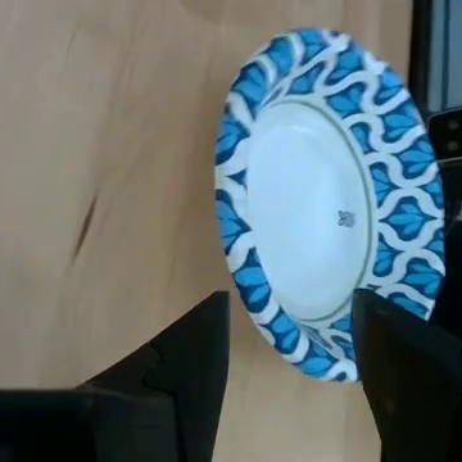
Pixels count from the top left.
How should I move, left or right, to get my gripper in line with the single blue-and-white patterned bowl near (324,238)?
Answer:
right
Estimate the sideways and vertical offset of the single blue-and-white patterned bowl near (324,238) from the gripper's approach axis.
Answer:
right by 4.1 centimetres, down by 3.8 centimetres
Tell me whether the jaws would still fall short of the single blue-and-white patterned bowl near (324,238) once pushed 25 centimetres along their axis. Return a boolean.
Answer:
false
